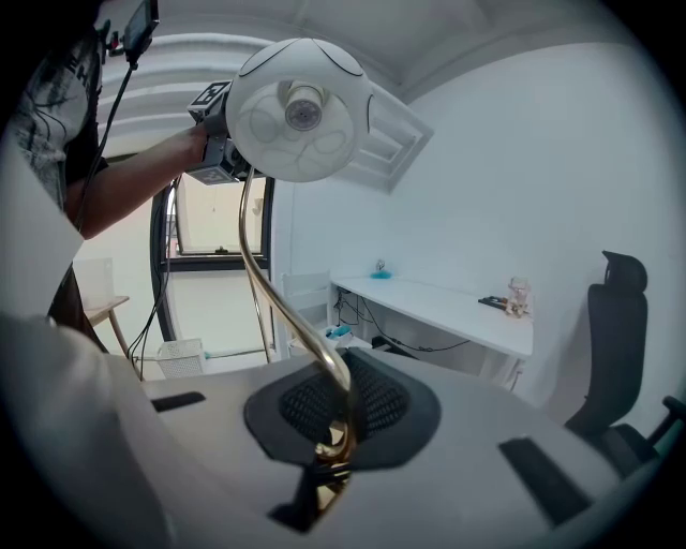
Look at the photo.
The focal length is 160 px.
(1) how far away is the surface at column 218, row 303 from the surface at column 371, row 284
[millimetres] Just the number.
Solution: 1321
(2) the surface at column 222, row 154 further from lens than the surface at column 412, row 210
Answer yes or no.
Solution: no
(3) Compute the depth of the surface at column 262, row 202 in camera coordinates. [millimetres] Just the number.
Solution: 1294
